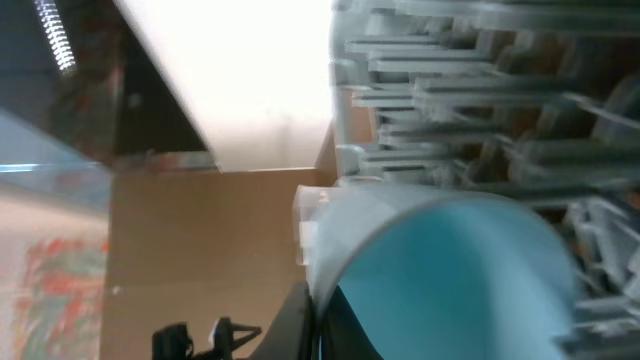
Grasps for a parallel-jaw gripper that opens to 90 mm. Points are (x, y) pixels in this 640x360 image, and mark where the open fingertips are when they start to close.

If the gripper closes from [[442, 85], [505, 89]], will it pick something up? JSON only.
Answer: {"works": true}

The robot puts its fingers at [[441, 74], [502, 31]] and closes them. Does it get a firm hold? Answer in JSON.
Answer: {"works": false, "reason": "slips"}

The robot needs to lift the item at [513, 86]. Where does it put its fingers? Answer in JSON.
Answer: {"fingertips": [[476, 125], [481, 58]]}

